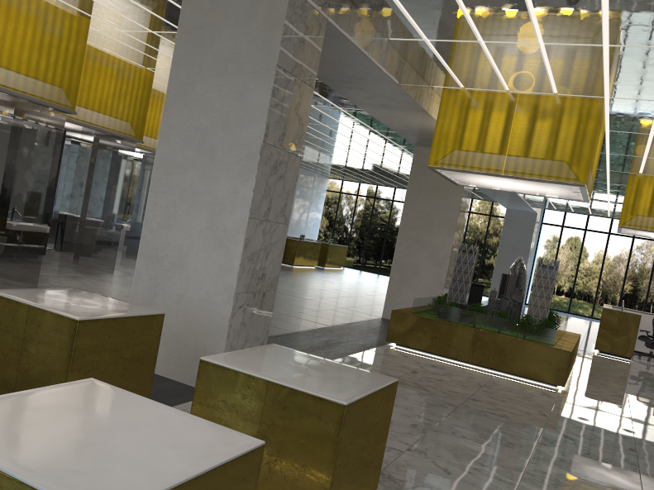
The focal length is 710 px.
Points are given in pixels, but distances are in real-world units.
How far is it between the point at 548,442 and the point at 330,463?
632cm

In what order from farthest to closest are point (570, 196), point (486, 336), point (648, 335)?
point (648, 335) > point (570, 196) > point (486, 336)

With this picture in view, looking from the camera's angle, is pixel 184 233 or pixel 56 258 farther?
pixel 56 258

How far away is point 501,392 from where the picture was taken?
46.2ft

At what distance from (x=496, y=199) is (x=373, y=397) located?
3329cm

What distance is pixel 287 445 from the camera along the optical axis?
557cm

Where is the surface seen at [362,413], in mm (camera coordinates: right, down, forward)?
(259, 1358, 5902)

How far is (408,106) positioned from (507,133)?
207cm

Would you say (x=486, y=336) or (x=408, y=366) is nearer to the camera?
(x=408, y=366)

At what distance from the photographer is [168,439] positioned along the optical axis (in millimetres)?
3676

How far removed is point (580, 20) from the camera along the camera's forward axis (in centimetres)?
1084

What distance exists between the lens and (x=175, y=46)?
31.6ft

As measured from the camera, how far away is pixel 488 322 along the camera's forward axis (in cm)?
1662

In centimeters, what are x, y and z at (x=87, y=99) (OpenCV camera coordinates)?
(-595, -368, 1694)

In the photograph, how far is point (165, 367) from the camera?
948 centimetres

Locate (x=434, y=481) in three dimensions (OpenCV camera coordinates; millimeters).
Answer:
(1069, 2478, 7862)

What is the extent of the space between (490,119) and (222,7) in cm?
820

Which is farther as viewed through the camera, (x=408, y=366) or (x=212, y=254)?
(x=408, y=366)

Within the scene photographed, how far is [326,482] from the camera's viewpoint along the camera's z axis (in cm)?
546

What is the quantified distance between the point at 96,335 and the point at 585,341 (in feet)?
82.6

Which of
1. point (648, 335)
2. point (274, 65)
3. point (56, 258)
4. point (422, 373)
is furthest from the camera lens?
point (648, 335)

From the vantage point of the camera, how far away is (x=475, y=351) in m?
16.3

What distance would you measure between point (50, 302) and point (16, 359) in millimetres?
658
